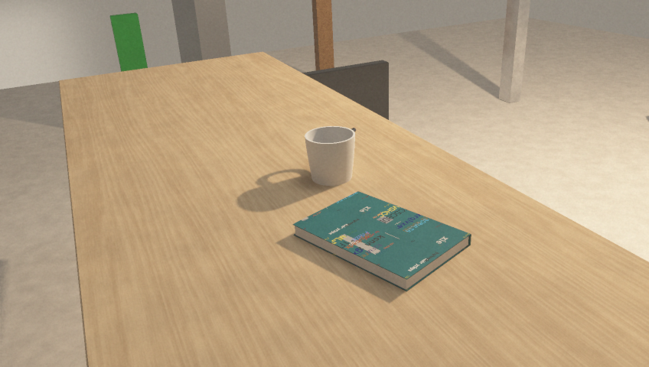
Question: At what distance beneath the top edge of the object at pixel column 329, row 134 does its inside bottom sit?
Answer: 66 mm.

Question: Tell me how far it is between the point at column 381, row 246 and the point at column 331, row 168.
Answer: 218 mm.

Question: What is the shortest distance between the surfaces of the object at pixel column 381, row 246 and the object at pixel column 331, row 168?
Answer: 63 mm.

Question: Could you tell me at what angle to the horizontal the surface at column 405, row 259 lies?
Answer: 0°.

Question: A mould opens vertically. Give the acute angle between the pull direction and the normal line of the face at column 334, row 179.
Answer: 83°.

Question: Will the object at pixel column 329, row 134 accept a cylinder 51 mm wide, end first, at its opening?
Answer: Yes.

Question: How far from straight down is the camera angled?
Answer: 65°.

